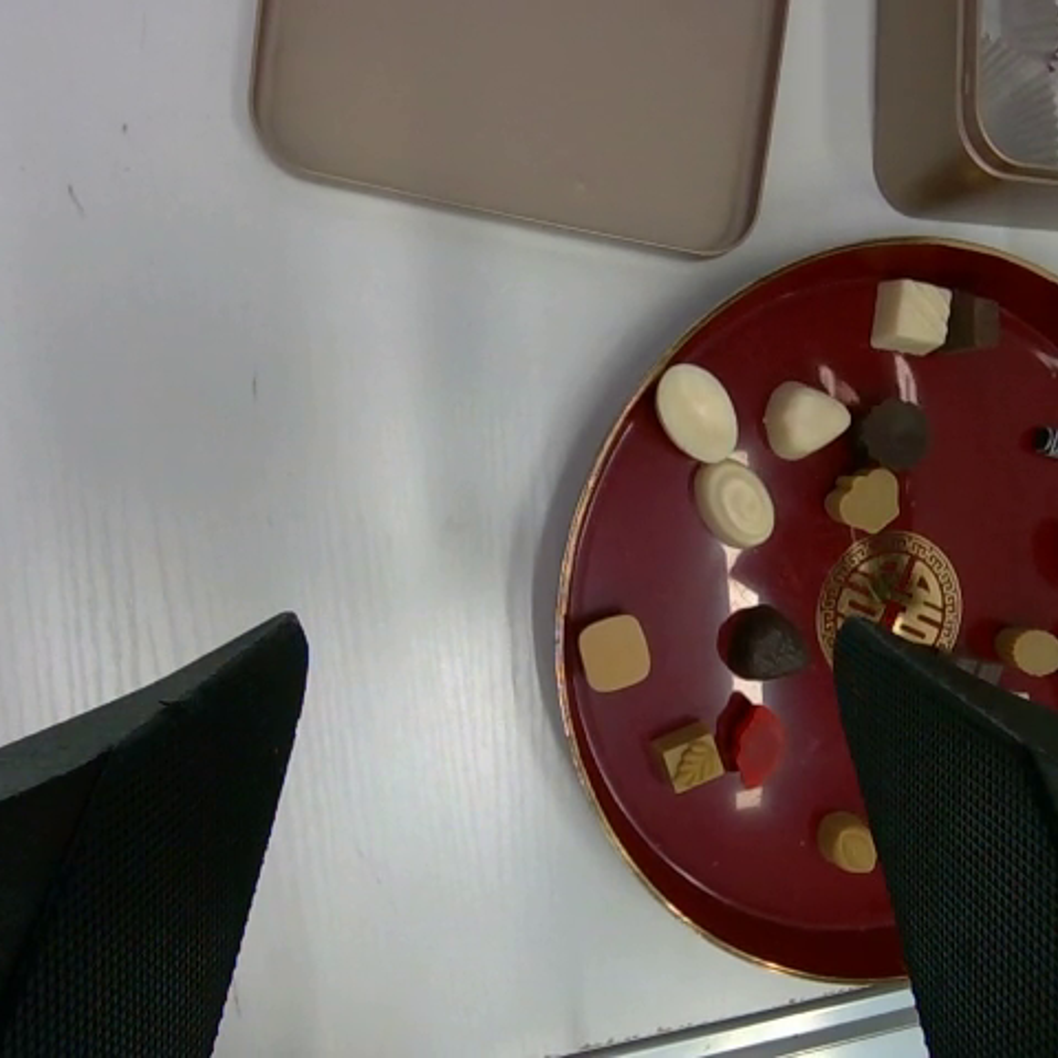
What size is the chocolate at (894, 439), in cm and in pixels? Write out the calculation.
Real span ≈ 2.7 cm
Edges: (885, 467), (906, 404)
Apparent span = √((906 - 885)² + (467 - 404)²) = 66 px
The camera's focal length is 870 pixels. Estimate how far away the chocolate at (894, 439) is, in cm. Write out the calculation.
Depth = focal length × real span / apparent span = 870 × 2.7 / 66 = 35.6 cm
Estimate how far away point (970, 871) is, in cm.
9.9
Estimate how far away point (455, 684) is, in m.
0.326
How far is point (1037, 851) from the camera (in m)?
0.085
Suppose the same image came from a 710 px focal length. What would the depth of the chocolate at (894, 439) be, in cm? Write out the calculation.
Depth = focal length × real span / apparent span = 710 × 2.7 / 66 = 29.0 cm
